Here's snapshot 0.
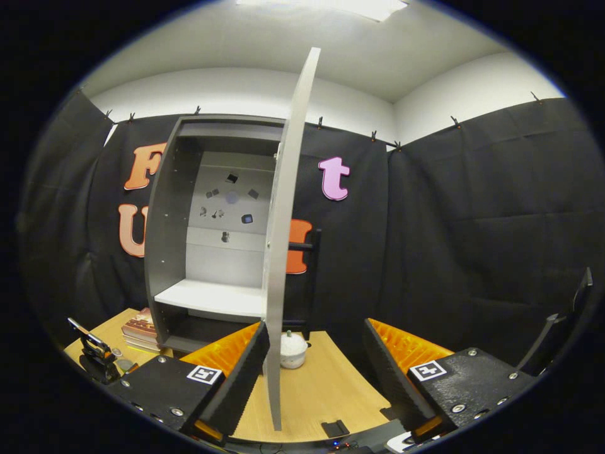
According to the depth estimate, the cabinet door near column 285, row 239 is 188 mm from the camera.
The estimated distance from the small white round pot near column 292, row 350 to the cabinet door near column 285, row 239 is 685 mm.
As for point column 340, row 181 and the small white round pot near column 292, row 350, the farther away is point column 340, row 181.
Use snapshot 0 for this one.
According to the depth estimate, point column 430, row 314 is 805 mm from the camera.
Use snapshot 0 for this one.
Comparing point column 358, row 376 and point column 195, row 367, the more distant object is point column 358, row 376.
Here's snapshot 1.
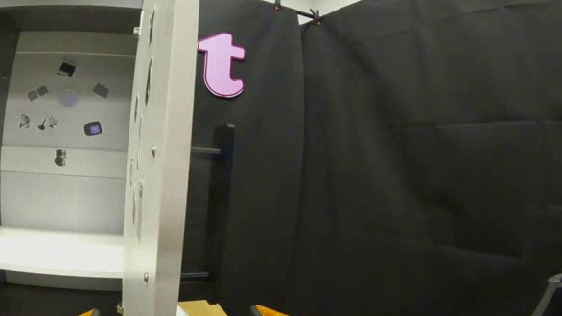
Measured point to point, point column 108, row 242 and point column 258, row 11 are 1158 mm apart.
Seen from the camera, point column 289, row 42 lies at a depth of 1272 mm.
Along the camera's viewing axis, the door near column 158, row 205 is 172 mm out.
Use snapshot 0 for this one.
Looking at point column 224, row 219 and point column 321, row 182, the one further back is point column 321, row 182.
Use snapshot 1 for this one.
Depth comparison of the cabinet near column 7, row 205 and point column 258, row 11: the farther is point column 258, row 11.
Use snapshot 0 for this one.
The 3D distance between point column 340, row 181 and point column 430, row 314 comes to 978 mm.
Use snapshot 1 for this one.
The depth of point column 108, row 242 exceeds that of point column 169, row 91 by 461 mm.
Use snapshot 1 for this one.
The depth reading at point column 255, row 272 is 1183 mm.
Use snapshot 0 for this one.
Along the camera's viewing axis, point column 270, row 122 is 562 mm out.
